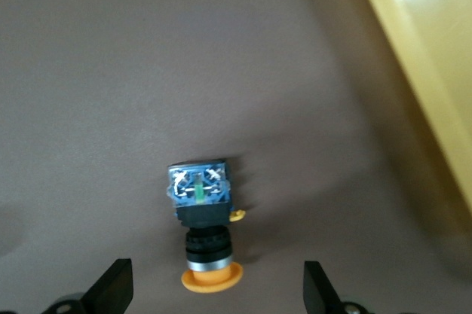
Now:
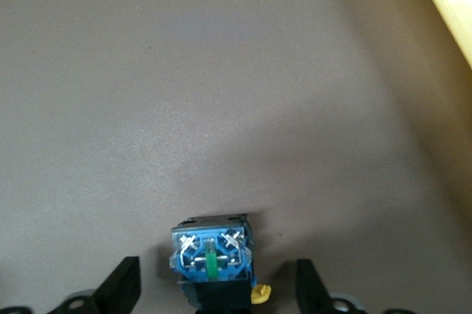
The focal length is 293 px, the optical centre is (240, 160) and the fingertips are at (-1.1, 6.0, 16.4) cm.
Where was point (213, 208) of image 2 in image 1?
[198, 155]
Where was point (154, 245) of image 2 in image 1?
[151, 185]
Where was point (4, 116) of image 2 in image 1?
[14, 76]
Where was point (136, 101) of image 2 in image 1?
[133, 65]
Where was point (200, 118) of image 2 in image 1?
[187, 81]
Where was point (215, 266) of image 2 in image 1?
[202, 194]
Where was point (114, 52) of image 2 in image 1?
[113, 22]
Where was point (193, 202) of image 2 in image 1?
[182, 149]
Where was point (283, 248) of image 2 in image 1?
[255, 186]
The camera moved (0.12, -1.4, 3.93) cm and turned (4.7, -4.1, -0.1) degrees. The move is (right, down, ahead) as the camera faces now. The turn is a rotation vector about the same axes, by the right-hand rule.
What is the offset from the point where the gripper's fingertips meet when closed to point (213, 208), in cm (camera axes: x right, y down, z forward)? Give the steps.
Match in image 1: (198, 155)
Lens distortion: small
Without the rotation = (198, 155) rotated by (-4.7, 4.1, 0.1) degrees = (219, 179)
Parallax in y = 179 − 208 = -29 px
Pixels from centre = 179 − 160 = 19 px
Depth = (focal length × move down − pixels from centre × move ahead) ÷ parallax = (293 × (-1.4) − 19 × 3.93) ÷ (-29) = (-410.2 − 74.67) ÷ (-29) = -484.87 ÷ (-29) = 16.7 cm
Right of the camera = (x − centre x) × depth ÷ focal length = (213 − 240) × 16.7 ÷ 293 = -1.5 cm
Down from the camera = (y − centre y) × depth ÷ focal length = (208 − 160) × 16.7 ÷ 293 = 2.7 cm
From the fingertips = (right, down, depth) − fingertips = (-1.5, 2.7, 16.7) − (-1.1, 6.0, 16.4) = (-0.4, -3.3, 0.3) cm
Would closing now pinch that exact spot? no
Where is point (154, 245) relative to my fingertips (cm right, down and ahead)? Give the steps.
Match in image 1: (151, 185)
Lens distortion: small
Without the rotation = (151, 185) rotated by (-4.7, 4.1, 0.1) degrees = (173, 209)
Parallax in y = 209 − 245 = -36 px
Pixels from centre = 209 − 160 = 49 px
Depth = (focal length × move down − pixels from centre × move ahead) ÷ parallax = (293 × (-1.4) − 49 × 3.93) ÷ (-36) = (-410.2 − 192.57) ÷ (-36) = -602.77 ÷ (-36) = 16.7 cm
Right of the camera = (x − centre x) × depth ÷ focal length = (154 − 240) × 16.7 ÷ 293 = -4.9 cm
Down from the camera = (y − centre y) × depth ÷ focal length = (245 − 160) × 16.7 ÷ 293 = 4.8 cm
From the fingertips = (right, down, depth) − fingertips = (-4.9, 4.8, 16.7) − (-1.1, 6.0, 16.4) = (-3.8, -1.2, 0.3) cm
Would closing now pinch that exact spot? maybe
